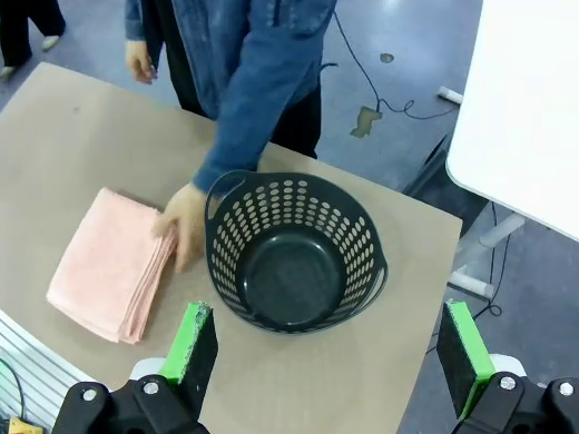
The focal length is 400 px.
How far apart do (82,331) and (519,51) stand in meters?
1.37

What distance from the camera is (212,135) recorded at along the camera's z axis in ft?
2.82

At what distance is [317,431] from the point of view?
2.110ft

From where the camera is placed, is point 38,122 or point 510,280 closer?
point 38,122

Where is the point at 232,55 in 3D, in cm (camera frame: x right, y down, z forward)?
(-9.8, -26.9, 62.9)

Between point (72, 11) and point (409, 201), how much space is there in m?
2.72

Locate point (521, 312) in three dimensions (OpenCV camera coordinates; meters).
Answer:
(1.051, 0.441, 1.581)

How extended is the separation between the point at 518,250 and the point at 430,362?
2.250 feet

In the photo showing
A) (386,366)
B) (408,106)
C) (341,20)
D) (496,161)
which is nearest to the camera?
(386,366)

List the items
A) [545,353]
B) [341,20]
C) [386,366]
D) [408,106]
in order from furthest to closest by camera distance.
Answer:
[341,20], [408,106], [545,353], [386,366]

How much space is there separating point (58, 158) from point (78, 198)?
133 millimetres

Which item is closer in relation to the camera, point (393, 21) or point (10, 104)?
point (10, 104)

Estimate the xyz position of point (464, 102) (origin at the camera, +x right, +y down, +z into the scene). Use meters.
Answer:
(0.445, -0.291, 0.928)

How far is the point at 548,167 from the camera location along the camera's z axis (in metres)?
0.86

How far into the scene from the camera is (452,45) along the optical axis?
2.21 meters

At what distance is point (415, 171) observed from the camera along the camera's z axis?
1.86 meters

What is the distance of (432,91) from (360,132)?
1.746ft

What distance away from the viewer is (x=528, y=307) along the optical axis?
62.56 inches

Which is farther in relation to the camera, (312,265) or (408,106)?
(408,106)

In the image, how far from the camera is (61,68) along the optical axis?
3.081ft

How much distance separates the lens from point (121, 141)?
851 mm

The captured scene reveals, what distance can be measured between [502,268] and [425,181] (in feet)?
1.91

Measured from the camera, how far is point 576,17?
1133 millimetres
